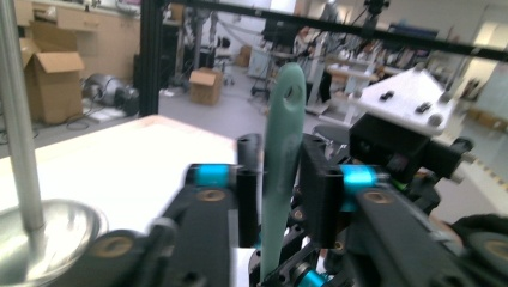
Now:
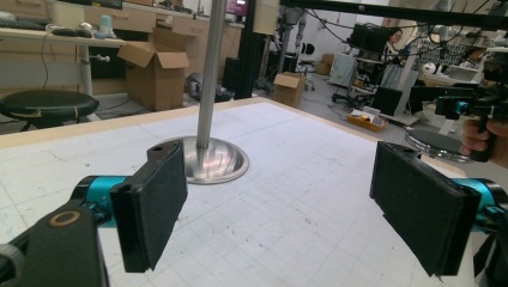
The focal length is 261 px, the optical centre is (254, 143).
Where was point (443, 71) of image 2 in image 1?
[344, 63]
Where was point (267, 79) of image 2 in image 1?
[184, 75]
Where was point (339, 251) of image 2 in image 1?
out of view
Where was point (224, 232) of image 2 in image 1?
out of view
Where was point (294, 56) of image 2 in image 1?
[210, 50]
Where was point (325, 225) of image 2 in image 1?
out of view
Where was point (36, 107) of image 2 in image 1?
out of view
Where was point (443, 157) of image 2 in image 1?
[344, 150]
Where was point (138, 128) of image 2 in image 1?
out of view
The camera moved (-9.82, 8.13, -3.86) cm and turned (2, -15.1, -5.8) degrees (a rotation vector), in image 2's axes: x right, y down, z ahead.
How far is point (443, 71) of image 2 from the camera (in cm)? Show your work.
Same point in image 1: (344, 63)
Lens distortion: small
Corrected for the turn = (344, 63) rotated by (-2, 15.1, 5.8) degrees = (438, 77)
Parallax in y = 77 - 71 = 6 px, too small to triangulate
Depth ≈ 313.9 cm
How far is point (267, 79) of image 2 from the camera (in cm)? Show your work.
Same point in image 1: (184, 75)
Lens distortion: small
Corrected for the turn = (184, 75) rotated by (-2, 15.1, 5.8) degrees = (261, 84)
Parallax in x = 261 - 267 = -6 px, too small to triangulate
Depth ≈ 378.0 cm
